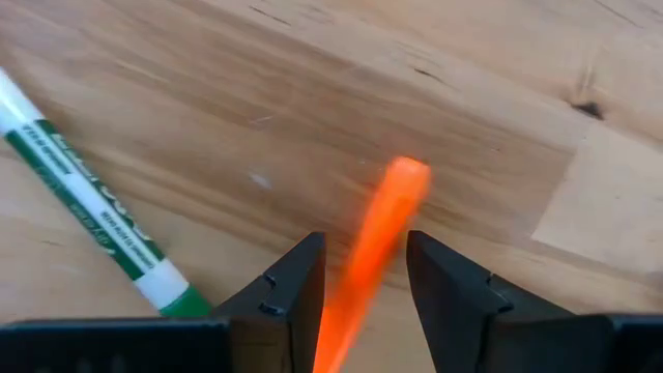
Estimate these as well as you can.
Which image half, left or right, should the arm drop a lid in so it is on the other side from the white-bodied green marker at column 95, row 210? right
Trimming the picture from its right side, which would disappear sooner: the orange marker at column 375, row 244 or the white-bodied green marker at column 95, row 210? the orange marker
